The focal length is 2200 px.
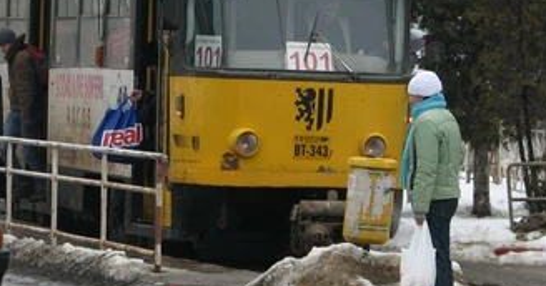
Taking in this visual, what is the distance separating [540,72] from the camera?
23.2m

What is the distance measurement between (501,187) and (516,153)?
0.64 m

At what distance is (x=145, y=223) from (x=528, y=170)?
5201 millimetres

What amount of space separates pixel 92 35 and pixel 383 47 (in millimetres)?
3319

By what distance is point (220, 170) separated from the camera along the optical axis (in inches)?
745

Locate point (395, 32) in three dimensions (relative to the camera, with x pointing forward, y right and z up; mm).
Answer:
(19487, 1084, 980)

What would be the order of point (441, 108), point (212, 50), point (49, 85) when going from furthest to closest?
point (49, 85), point (212, 50), point (441, 108)

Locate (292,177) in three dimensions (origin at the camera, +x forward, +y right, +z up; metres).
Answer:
(19.08, 0.17, -0.30)

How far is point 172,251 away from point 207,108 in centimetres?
239

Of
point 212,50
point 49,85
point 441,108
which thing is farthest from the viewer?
point 49,85

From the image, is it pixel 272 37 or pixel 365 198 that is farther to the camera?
pixel 272 37

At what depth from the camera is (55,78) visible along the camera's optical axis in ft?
73.5

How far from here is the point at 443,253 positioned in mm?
14094

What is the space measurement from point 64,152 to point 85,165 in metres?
1.06

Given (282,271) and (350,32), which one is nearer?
(282,271)

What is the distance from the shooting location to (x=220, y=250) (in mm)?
20673

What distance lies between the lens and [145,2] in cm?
1998

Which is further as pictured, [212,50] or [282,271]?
[212,50]

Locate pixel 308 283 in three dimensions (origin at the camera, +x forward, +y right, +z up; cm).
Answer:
(1496, 24, -95)

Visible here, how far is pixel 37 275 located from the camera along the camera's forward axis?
18635 millimetres

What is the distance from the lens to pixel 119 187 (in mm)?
17759

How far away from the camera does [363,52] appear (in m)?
19.3

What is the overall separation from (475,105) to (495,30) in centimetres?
88
